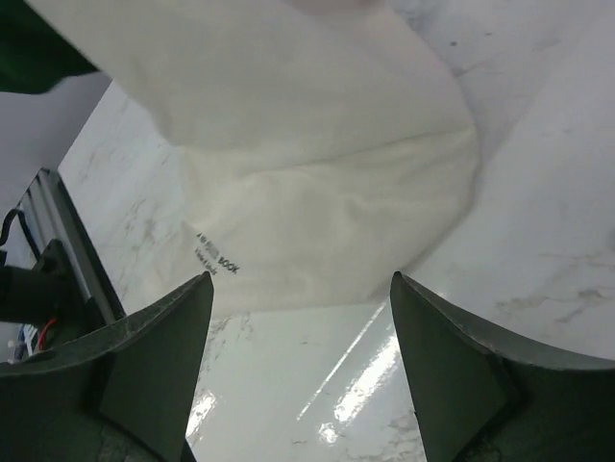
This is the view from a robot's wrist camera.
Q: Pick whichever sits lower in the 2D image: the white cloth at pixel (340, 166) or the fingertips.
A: the fingertips
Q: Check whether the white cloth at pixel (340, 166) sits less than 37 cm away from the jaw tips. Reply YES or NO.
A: YES
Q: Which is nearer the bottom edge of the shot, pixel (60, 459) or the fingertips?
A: pixel (60, 459)
